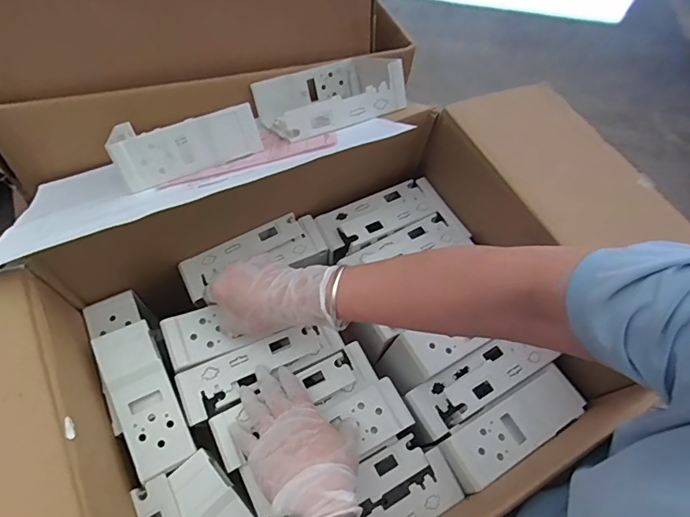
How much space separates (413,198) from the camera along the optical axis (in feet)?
1.888

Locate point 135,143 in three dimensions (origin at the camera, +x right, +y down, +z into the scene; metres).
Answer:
(-0.206, -0.113, 0.445)

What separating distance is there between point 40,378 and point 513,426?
1.386ft

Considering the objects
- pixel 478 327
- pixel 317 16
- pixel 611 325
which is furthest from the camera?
pixel 317 16

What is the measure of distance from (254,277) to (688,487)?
342 mm

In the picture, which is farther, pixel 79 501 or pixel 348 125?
pixel 348 125

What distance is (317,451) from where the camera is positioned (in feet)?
1.126

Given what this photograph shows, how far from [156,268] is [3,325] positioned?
6.29 inches

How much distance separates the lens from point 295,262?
536 millimetres

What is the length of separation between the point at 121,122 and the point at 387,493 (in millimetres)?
509

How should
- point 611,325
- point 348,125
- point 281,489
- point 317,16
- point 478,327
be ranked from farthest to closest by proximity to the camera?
point 317,16
point 348,125
point 478,327
point 281,489
point 611,325

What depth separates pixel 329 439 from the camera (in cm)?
36.0

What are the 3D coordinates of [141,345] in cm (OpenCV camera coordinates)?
(-20.4, 8.7, 45.4)

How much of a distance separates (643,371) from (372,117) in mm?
363

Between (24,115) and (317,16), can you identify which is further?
(317,16)

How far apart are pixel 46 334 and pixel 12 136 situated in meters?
0.278

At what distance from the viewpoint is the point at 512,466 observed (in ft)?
1.407

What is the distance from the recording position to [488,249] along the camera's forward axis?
342mm

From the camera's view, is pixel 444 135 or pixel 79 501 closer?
pixel 79 501

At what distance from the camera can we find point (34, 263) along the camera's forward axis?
1.336 feet

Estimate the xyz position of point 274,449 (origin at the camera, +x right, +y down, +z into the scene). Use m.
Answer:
(-0.056, 0.153, 0.363)

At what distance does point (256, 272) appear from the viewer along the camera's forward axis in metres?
0.435

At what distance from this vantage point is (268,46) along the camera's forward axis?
650mm
